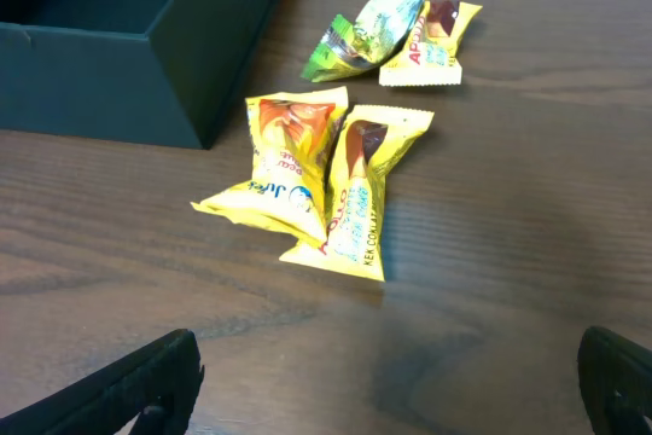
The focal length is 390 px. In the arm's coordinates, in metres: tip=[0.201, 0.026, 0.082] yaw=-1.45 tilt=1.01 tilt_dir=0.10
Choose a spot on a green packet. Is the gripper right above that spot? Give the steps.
Green packet: pixel (357, 44)
Spot straight below the gripper: (377, 411)
Gap right in the picture ≈ -0.016 m
Gap up in the picture ≈ 0.214 m
Picture right, in the arm's axes = (cos(yaw), sin(yaw)) = (cos(-1.45), sin(-1.45)) = (0.121, -0.993)
Picture up, in the arm's axes = (-sin(yaw), cos(yaw)) = (0.993, 0.121)
Move = gap right × picture right + gap up × picture up = -0.016 × (0.121, -0.993) + 0.214 × (0.993, 0.121) = (0.211, 0.042) m
New position = tip + move = (0.201, 0.026) + (0.211, 0.042) = (0.412, 0.068) m
Distance to move = √(0.211² + 0.042²) = 0.215 m
Lined up (within 0.02 m)? 0.215 ≥ 0.02, so no
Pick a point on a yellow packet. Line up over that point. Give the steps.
Yellow packet: pixel (382, 128)
Spot straight below the gripper: (377, 411)
Gap right in the picture ≈ 0.000 m
Gap up in the picture ≈ 0.140 m
Picture right, in the arm's axes = (cos(yaw), sin(yaw)) = (cos(-1.45), sin(-1.45)) = (0.121, -0.993)
Picture up, in the arm's axes = (-sin(yaw), cos(yaw)) = (0.993, 0.121)
Move = gap right × picture right + gap up × picture up = 0.000 × (0.121, -0.993) + 0.140 × (0.993, 0.121) = (0.139, 0.017) m
New position = tip + move = (0.201, 0.026) + (0.139, 0.017) = (0.340, 0.043) m
Distance to move = √(0.139² + 0.017²) = 0.140 m
Lined up before the move (within 0.02 m)? 0.140 ≥ 0.02, so no
